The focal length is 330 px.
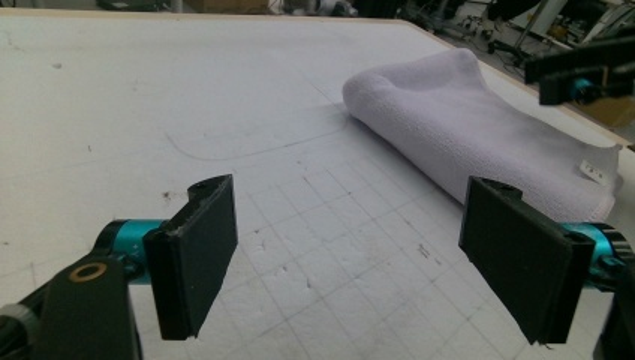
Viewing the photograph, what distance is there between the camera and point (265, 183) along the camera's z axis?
19.6cm

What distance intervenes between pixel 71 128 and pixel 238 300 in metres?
0.149

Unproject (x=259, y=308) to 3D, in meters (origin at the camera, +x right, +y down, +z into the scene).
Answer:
(-0.024, 0.056, 0.140)

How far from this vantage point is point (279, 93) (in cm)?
28.2

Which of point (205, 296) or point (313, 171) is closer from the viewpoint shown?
point (205, 296)

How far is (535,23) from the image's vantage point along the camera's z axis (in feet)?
12.189

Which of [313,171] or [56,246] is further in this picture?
[313,171]

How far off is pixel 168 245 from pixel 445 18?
4.103m

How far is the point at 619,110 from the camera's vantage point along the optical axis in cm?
237.7

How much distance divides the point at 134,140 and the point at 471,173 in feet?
0.694

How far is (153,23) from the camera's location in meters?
0.326

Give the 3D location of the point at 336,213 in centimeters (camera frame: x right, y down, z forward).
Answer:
(1.2, 2.1, 19.3)

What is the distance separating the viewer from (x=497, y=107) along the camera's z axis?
311 mm

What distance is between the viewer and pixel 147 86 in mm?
243

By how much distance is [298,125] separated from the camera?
252 millimetres

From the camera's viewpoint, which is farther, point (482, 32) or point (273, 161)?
point (482, 32)

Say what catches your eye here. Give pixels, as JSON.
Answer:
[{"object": "towel", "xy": [479, 128]}]

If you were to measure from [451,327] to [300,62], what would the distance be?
0.918 ft
